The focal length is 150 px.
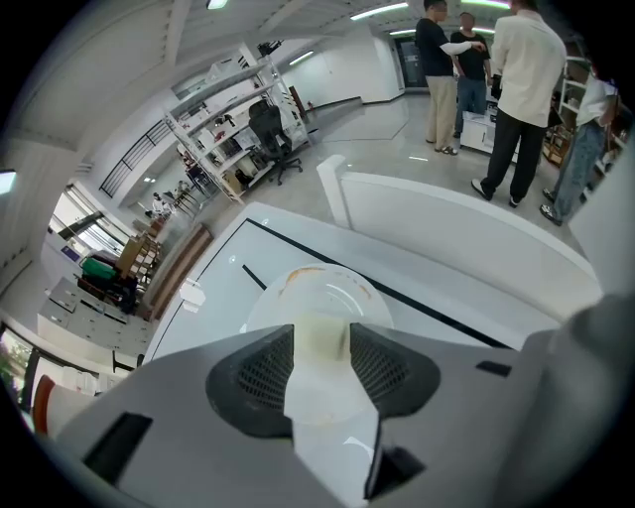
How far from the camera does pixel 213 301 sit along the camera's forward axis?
20.7 centimetres

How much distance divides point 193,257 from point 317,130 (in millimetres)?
3356

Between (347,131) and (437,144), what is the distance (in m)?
1.953

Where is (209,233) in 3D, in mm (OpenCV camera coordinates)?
(-1799, -318, 2122)

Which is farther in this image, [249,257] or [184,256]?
[184,256]

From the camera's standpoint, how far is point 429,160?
142.4 cm

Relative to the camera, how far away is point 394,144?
1836 mm

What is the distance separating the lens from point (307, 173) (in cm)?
211.0

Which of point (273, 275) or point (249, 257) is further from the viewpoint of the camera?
point (249, 257)

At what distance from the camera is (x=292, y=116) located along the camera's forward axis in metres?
2.472

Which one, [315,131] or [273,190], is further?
[315,131]

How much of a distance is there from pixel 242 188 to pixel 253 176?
0.354m

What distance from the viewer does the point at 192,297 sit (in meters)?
0.234

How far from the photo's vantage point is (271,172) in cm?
260.6

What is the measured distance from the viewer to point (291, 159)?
2.666m

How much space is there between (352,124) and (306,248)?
4.124 meters

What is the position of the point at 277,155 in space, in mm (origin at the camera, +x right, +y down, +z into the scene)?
(-605, -1392, 1868)

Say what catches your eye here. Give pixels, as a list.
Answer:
- white plate (322, 297)
